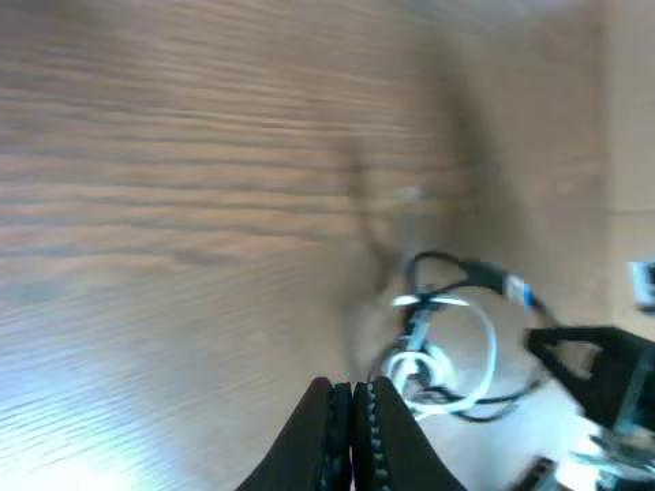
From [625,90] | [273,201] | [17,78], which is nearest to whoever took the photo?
[17,78]

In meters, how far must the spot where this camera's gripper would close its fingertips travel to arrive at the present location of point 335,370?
0.264

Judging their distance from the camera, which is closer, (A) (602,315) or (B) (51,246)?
(B) (51,246)

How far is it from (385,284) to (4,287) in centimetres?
26.8

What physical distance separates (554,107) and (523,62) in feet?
0.382

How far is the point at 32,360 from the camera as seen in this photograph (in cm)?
21.8

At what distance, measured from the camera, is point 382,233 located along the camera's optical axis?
0.384 metres

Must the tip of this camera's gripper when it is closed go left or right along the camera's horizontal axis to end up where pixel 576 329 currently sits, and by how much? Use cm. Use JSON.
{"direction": "right", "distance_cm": 19.3}

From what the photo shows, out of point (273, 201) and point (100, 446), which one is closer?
point (100, 446)

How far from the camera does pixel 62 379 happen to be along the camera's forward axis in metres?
0.227

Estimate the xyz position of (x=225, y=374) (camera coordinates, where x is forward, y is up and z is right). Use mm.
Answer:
(287, -83, -65)

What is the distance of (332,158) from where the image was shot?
13.51 inches

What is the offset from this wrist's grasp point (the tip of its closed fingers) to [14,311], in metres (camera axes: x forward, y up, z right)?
(0.118, 0.003, -0.150)

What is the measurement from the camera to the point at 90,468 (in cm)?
23.6

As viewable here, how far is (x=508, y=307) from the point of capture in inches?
21.67

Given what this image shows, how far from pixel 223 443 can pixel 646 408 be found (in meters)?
0.282

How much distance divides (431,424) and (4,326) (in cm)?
37.5

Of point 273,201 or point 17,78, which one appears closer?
point 17,78

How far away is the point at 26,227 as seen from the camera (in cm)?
21.5

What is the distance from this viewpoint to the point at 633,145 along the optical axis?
780 mm

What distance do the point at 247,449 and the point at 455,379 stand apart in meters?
0.256

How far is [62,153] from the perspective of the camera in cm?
22.4

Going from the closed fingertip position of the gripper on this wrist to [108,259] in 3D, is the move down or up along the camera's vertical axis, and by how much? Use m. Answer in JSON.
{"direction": "up", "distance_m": 0.026}

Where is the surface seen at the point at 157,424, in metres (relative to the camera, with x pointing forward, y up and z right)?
(0.259, -0.103, -0.097)

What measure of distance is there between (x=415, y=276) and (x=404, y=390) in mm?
106

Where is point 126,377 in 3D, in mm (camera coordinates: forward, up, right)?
(247, -72, -109)

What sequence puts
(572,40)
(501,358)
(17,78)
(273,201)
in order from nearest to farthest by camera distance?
1. (17,78)
2. (273,201)
3. (501,358)
4. (572,40)
